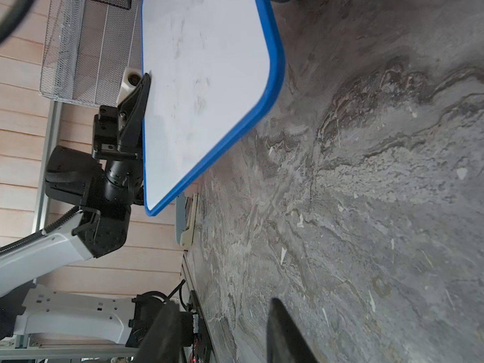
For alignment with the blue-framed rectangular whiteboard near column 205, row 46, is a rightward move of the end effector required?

Nope

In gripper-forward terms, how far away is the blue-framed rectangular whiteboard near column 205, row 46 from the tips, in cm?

12.3cm

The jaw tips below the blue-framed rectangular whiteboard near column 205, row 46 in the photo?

Yep

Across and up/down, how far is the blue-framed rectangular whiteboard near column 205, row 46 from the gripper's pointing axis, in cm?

Left 1.4cm, up 7.1cm

